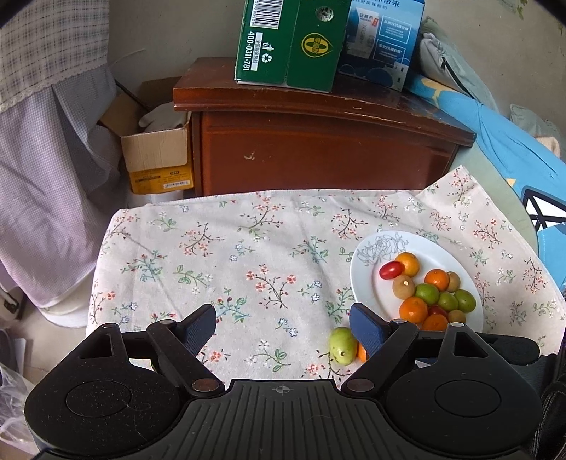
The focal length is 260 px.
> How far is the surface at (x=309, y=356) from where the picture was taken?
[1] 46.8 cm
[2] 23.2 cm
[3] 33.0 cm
2
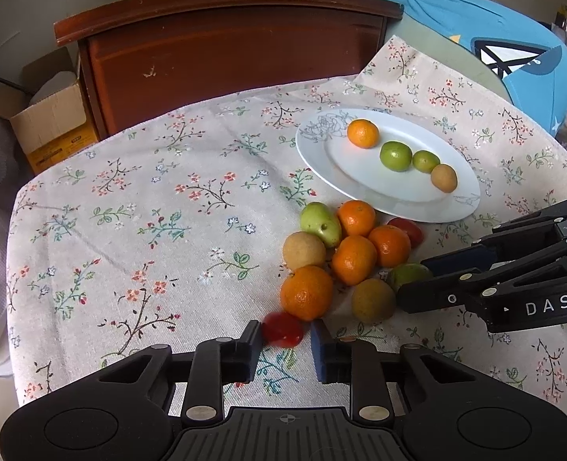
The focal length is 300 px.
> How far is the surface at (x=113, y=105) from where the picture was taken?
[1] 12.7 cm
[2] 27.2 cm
2
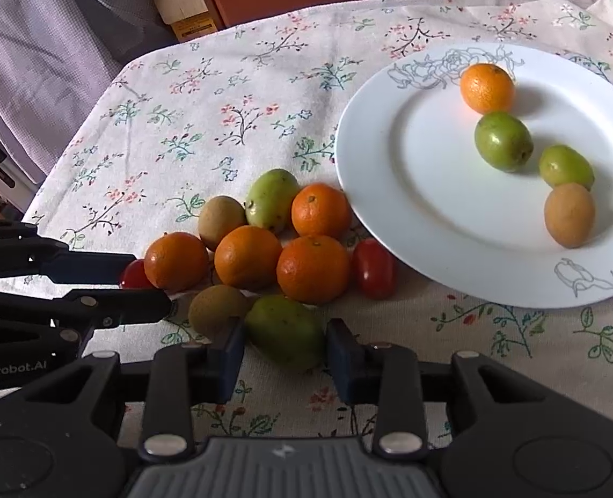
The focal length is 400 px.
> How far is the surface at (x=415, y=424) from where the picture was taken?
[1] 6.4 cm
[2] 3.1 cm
1
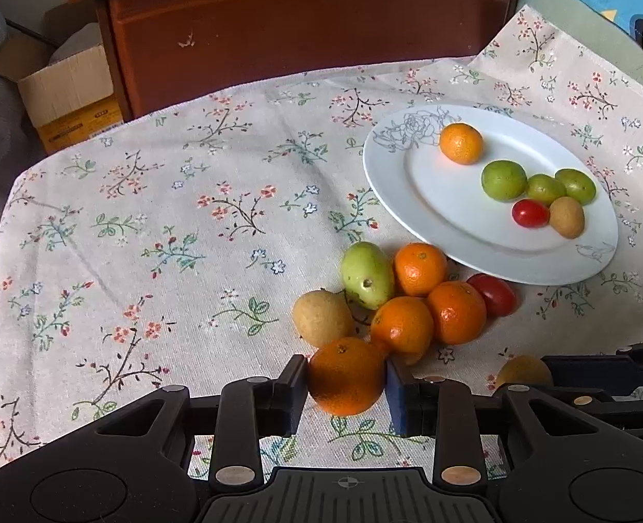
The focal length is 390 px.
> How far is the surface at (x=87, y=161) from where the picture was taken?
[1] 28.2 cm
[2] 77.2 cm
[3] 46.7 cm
1
